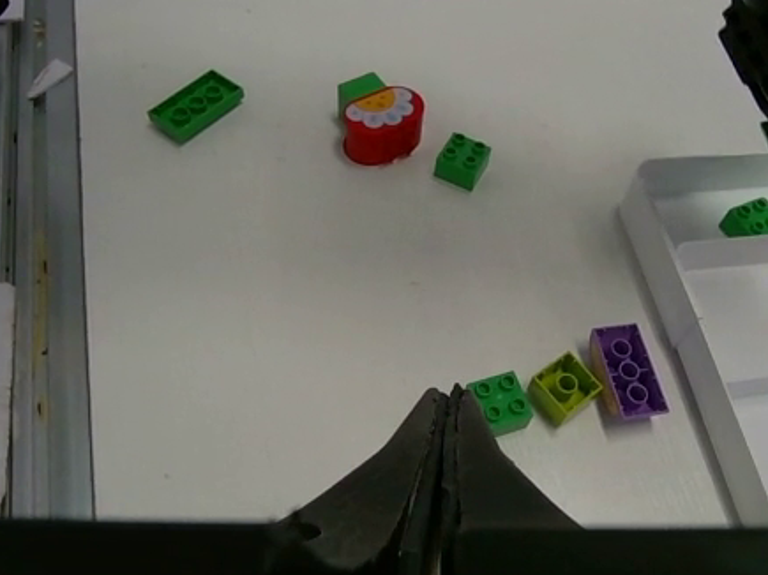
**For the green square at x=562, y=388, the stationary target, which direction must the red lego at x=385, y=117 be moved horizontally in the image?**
right

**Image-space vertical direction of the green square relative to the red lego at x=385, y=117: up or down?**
down

